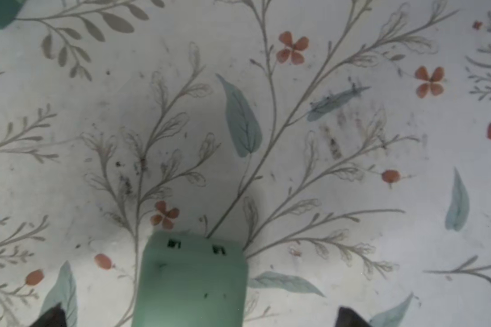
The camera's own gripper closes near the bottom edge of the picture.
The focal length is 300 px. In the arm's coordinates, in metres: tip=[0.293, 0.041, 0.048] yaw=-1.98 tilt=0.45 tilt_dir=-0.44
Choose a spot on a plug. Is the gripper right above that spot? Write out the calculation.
Plug: pixel (186, 305)
Spot straight below the gripper: (197, 299)
Error right in the picture ≈ -0.005 m
Error up in the picture ≈ -0.002 m
Picture right, in the arm's axes = (cos(yaw), sin(yaw)) = (cos(-1.98), sin(-1.98)) = (-0.398, -0.917)
Picture up, in the arm's axes = (-sin(yaw), cos(yaw)) = (0.917, -0.398)
Move = error right * picture right + error up * picture up = -0.005 * (-0.398, -0.917) + (-0.002) * (0.917, -0.398) = (0.000, 0.005) m
New position = tip + move = (0.293, 0.041) + (0.000, 0.005) = (0.293, 0.046) m
Length of the move = sqrt(0.000^2 + 0.005^2) = 0.005 m
Lined up (within 0.02 m)? 0.005 < 0.02, so yes
